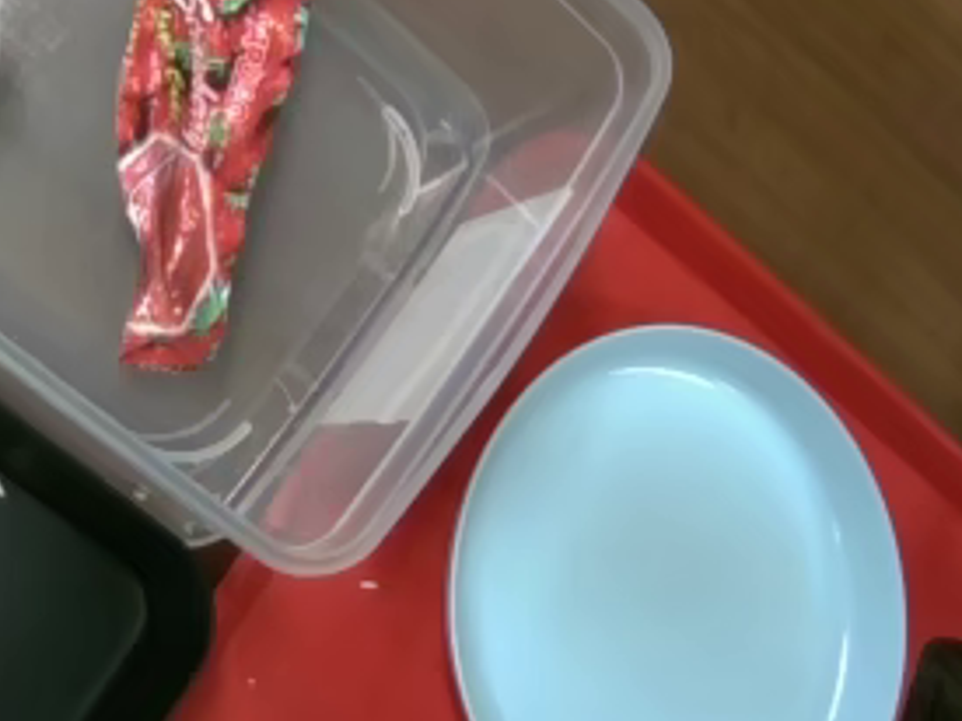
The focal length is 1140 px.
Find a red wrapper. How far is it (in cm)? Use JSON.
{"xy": [222, 19], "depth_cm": 36.3}
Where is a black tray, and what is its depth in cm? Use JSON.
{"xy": [64, 645], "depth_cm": 31.8}
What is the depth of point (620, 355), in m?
0.402
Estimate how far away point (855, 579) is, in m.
0.418
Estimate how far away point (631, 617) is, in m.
0.389
